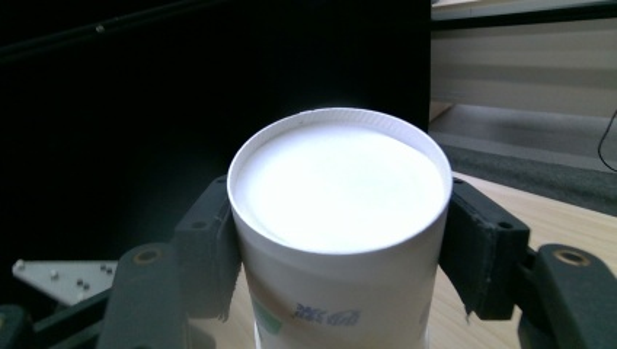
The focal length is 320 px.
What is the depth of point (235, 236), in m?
0.08
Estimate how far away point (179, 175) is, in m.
0.76
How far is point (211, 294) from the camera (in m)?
0.07
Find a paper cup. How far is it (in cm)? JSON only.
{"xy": [339, 176], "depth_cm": 8.2}
